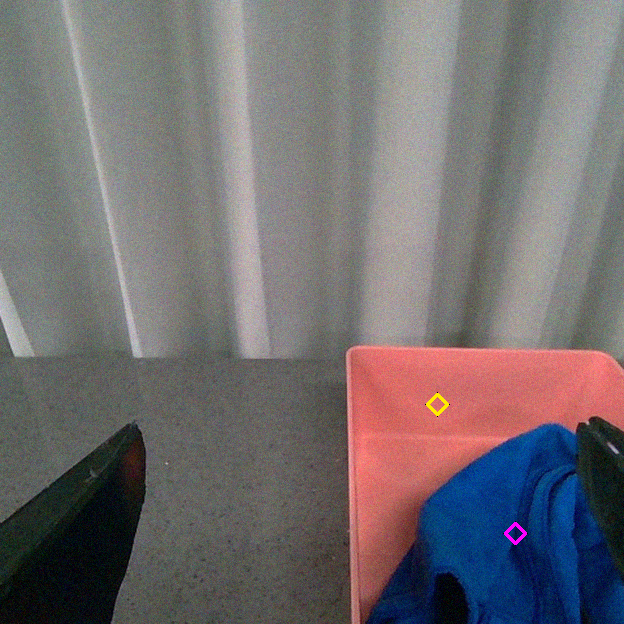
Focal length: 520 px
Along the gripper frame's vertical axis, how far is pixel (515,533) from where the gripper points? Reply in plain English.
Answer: Move 25.5 centimeters down.
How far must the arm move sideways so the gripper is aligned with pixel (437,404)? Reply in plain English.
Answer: I'd say 12.2 centimeters to the right.
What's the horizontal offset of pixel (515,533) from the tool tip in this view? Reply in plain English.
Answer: I'd say 14.4 centimeters to the right.
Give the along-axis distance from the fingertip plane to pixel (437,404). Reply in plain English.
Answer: Something like 33.3 centimeters.
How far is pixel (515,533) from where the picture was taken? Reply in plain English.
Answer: I'd say 37.6 centimeters.
